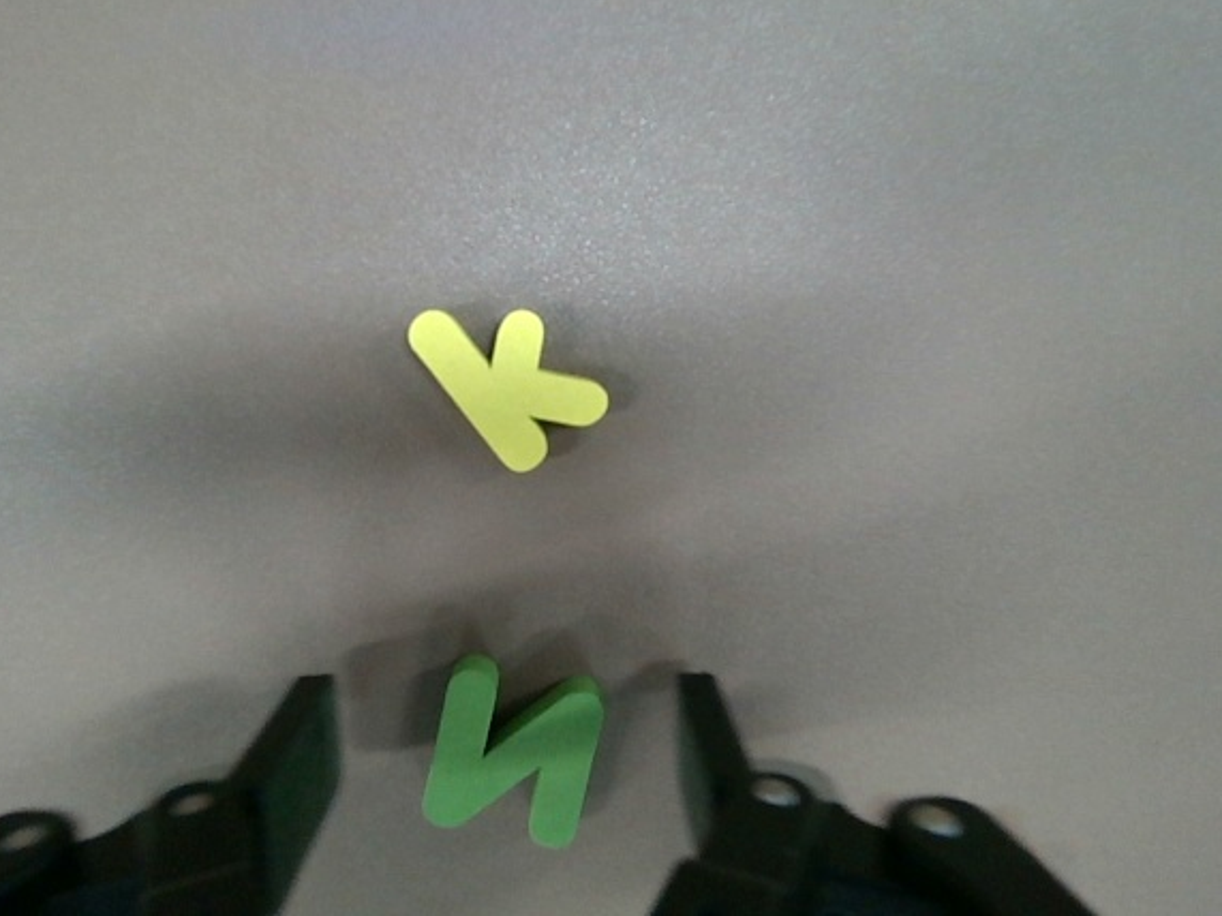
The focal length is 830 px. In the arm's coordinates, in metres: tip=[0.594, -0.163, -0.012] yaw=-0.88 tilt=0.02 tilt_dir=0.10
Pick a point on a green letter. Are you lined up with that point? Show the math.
Green letter: at (514, 750)
Where the gripper would land: (506, 707)
Gap right in the picture ≈ 0.002 m
Gap up in the picture ≈ -0.003 m
Picture right, in the arm's axes = (cos(yaw), sin(yaw)) = (cos(-0.88), sin(-0.88)) = (0.637, -0.771)
Picture up, in the arm's axes = (-sin(yaw), cos(yaw)) = (0.771, 0.637)
Move = gap right · picture right + gap up · picture up = 0.002 · (0.637, -0.771) + (-0.003) · (0.771, 0.637) = (-0.001, -0.003) m
Goal = tip + move = (0.594, -0.163) + (-0.001, -0.003) = (0.593, -0.166) m
Length of the move = √((-0.001)² + (-0.003)²) = 0.003 m
Lined up (within 0.02 m)? 0.003 < 0.02, so yes
